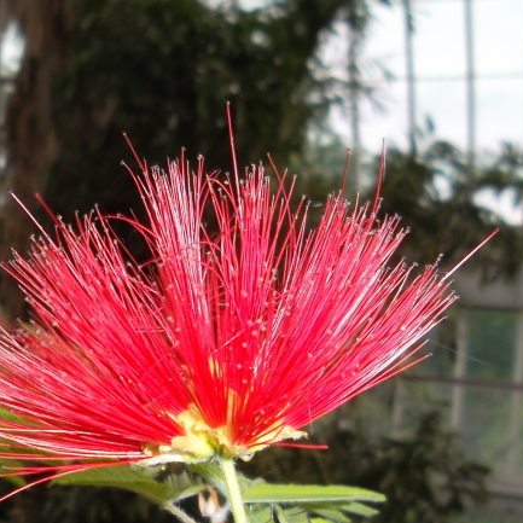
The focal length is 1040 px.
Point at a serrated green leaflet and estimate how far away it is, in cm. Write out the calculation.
Location: (131, 482)
Opposite edges: (58, 478), (202, 489)
Size in the image = √((202 − 58)² + (489 − 478)²) = 144 px
Physical size ≈ 1.9 cm
Distance = focal length × physical size / size in the image = 1040 × 1.9 / 144 = 13.7 cm
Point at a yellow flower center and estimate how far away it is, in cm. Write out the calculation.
Location: (211, 441)
Opposite edges: (144, 447), (306, 434)
Size in the image = √((306 − 144)² + (447 − 434)²) = 163 px
Physical size ≈ 1.9 cm
Distance = focal length × physical size / size in the image = 1040 × 1.9 / 163 = 12.1 cm
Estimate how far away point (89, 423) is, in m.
0.12
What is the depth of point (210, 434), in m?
0.12
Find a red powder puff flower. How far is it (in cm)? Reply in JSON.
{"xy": [197, 325], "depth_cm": 12.2}
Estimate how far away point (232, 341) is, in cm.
12.1
